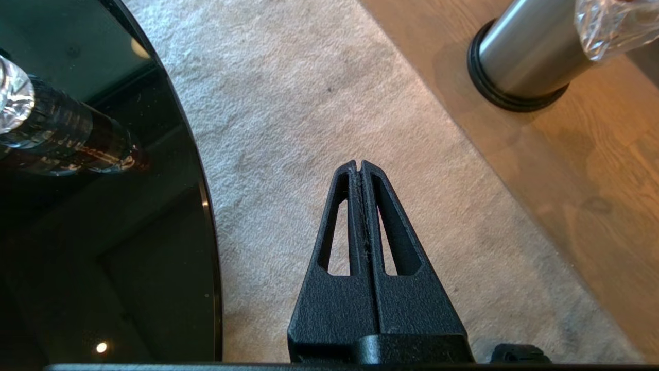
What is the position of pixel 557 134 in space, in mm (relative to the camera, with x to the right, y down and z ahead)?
(505, -129, 740)

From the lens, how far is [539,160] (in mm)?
729

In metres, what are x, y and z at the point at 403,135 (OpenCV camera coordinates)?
(0.161, -0.124, 0.733)

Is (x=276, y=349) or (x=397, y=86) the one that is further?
(x=397, y=86)

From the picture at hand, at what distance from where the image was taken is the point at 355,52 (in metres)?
0.767

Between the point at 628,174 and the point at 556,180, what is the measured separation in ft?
0.523

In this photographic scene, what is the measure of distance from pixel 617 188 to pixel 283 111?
74.1 centimetres

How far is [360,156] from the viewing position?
714 millimetres

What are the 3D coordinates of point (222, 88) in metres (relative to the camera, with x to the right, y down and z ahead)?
(-0.241, -0.233, 0.750)

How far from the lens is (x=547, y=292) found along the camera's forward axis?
675mm

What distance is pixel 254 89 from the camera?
0.749 meters

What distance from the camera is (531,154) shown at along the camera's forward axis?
732 millimetres

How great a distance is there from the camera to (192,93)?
0.748 metres

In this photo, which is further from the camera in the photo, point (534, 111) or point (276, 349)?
point (534, 111)

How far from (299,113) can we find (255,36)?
0.217 metres

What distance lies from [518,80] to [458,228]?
328mm

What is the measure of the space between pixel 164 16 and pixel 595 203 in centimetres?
105.3

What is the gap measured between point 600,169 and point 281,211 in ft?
2.284

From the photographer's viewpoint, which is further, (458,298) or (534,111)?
(534,111)

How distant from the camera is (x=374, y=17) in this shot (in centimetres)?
78.9

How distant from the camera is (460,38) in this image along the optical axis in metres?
0.784
